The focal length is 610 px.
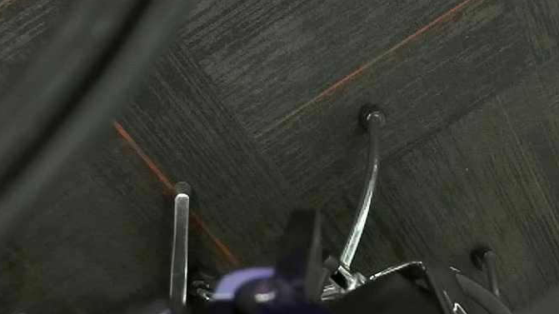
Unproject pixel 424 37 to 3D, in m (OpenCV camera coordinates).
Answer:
(0.302, -0.250, 1.247)

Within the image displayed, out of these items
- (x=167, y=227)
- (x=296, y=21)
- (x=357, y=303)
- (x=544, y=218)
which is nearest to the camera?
(x=357, y=303)

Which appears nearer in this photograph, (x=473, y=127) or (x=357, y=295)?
(x=357, y=295)

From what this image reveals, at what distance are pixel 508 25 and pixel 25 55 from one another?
3.094ft

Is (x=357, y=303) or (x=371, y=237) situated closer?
(x=357, y=303)

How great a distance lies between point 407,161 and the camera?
135.7cm

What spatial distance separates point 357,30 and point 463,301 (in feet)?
1.91

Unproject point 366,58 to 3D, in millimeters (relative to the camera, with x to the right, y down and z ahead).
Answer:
(179, -202, 1246)

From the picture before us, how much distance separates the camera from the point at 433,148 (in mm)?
1354

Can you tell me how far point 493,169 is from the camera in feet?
4.60

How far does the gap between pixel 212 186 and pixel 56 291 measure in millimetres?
387

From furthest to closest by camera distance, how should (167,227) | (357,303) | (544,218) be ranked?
(544,218) > (167,227) > (357,303)

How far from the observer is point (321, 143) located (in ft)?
4.28

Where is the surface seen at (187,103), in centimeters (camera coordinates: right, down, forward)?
(-17.4, -10.4, 122.9)

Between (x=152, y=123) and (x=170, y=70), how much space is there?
4.43 inches

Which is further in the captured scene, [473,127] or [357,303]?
[473,127]

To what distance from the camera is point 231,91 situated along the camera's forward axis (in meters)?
1.23

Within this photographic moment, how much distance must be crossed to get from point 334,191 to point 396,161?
0.503 feet

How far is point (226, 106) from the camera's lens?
1242 mm

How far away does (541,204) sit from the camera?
4.809 feet

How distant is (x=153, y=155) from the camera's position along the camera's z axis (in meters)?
1.26

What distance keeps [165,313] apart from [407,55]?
1.21m

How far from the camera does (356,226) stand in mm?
1032
